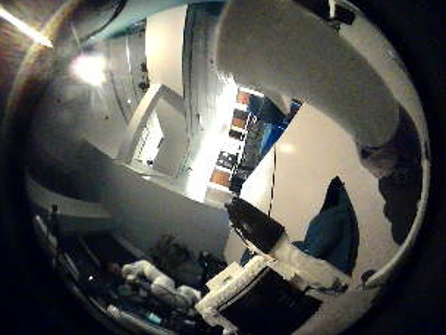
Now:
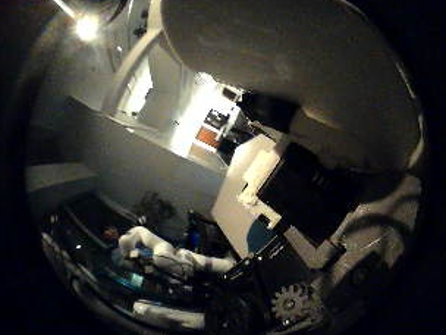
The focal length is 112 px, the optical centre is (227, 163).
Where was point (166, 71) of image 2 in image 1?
[174, 122]
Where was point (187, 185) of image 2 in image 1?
[201, 228]
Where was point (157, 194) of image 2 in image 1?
[173, 238]
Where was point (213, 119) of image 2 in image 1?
[224, 160]
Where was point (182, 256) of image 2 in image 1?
[182, 291]
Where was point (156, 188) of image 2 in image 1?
[171, 232]
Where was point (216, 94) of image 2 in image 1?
[224, 136]
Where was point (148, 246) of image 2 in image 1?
[149, 278]
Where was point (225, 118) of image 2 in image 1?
[234, 157]
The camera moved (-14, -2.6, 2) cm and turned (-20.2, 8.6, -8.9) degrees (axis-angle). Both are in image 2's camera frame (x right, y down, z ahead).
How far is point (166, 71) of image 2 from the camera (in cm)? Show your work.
Match in image 1: (174, 122)
Lens distortion: too large to triangulate
Estimated depth ≈ 267.8 cm
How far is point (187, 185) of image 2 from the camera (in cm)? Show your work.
Match in image 1: (201, 228)
Lens distortion: too large to triangulate
Estimated depth ≈ 216.3 cm
